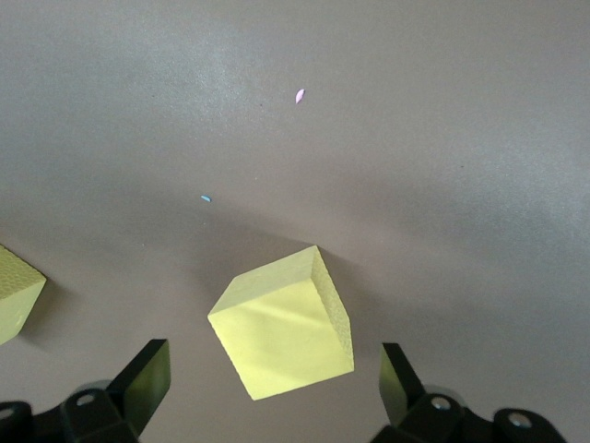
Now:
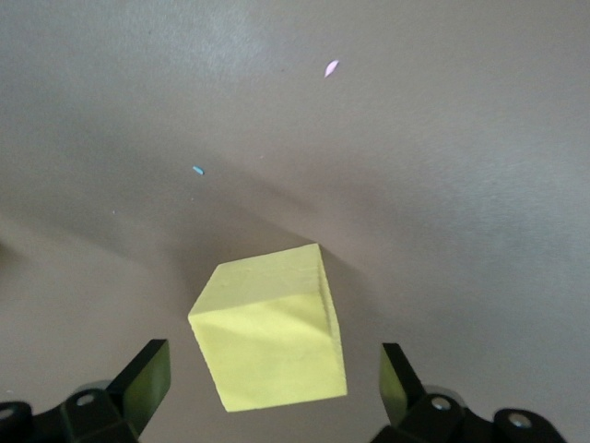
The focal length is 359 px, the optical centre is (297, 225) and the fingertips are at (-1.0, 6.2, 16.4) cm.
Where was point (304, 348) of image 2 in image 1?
[310, 332]
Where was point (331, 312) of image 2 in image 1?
[334, 301]
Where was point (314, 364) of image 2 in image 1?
[320, 344]
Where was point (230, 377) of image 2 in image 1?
[250, 367]
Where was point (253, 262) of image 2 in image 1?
[262, 269]
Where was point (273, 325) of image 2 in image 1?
[279, 315]
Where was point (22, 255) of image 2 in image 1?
[75, 292]
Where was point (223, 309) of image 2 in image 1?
[235, 306]
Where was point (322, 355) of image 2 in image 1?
[326, 336]
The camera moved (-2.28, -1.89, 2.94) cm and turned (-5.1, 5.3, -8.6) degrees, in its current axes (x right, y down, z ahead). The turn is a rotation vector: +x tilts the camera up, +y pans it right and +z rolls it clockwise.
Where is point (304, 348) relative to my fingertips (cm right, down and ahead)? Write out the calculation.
Same point in image 1: (310, 332)
Lens distortion: small
With the camera's turn undone = (310, 332) rotated by (5.1, -5.3, 8.6) degrees = (263, 297)
Parallax in y = 297 - 348 = -51 px
Pixels from centre = 297 - 225 = 72 px
Depth = (focal length * move down - pixels from centre * move ahead) / parallax = (359 * (-1.89) - 72 * 2.94) / (-51) = (-678.51 - 211.68) / (-51) = -890.19 / (-51) = 17.5 cm
Right of the camera = (x - centre x) * depth / focal length = (304 - 297) * 17.5 / 359 = 0.3 cm
Down from the camera = (y - centre y) * depth / focal length = (348 - 225) * 17.5 / 359 = 6.0 cm
Offset = (right, down, depth) - fingertips = (0.3, 6.0, 17.5) - (-1.0, 6.2, 16.4) = (1.3, -0.2, 1.1) cm
Would closing now pinch that exact spot? maybe
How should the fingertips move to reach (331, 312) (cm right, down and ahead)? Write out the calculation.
Same point in image 1: (334, 301)
Lens distortion: small
With the camera's turn undone = (334, 301) rotated by (5.1, -5.3, 8.6) degrees = (291, 270)
Parallax in y = 270 - 312 = -42 px
Pixels from centre = 270 - 225 = 45 px
Depth = (focal length * move down - pixels from centre * move ahead) / parallax = (359 * (-1.89) - 45 * 2.94) / (-42) = (-678.51 - 132.3) / (-42) = -810.81 / (-42) = 19.3 cm
Right of the camera = (x - centre x) * depth / focal length = (331 - 297) * 19.3 / 359 = 1.8 cm
Down from the camera = (y - centre y) * depth / focal length = (312 - 225) * 19.3 / 359 = 4.7 cm
Offset = (right, down, depth) - fingertips = (1.8, 4.7, 19.3) - (-1.0, 6.2, 16.4) = (2.8, -1.5, 2.9) cm
Would closing now pinch that exact spot? no
